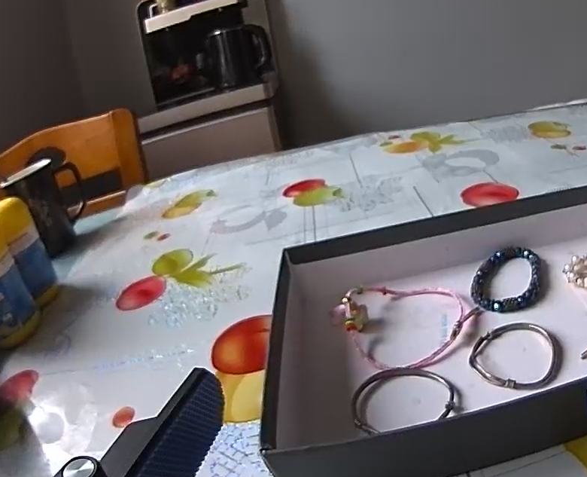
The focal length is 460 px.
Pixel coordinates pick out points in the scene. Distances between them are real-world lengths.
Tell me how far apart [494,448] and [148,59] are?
1474 millimetres

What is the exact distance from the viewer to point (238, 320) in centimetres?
32.6

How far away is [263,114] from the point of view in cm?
113.3

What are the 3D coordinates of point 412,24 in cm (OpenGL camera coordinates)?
(35.1, 68.7, -133.5)

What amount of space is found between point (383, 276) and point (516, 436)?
16.6cm

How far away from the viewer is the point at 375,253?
30.7cm

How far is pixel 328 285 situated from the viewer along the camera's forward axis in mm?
315

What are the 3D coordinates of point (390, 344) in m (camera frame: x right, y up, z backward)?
(0.054, -0.060, -0.253)

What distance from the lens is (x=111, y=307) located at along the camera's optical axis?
39.6cm

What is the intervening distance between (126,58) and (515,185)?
4.602 ft

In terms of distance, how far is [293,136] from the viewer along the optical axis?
1509 millimetres

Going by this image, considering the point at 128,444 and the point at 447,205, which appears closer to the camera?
the point at 128,444

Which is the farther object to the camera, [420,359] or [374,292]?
[374,292]

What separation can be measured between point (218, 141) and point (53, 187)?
63.2 centimetres

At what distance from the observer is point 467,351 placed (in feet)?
0.751

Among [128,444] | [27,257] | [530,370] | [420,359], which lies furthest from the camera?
[27,257]

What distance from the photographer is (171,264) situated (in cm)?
44.5
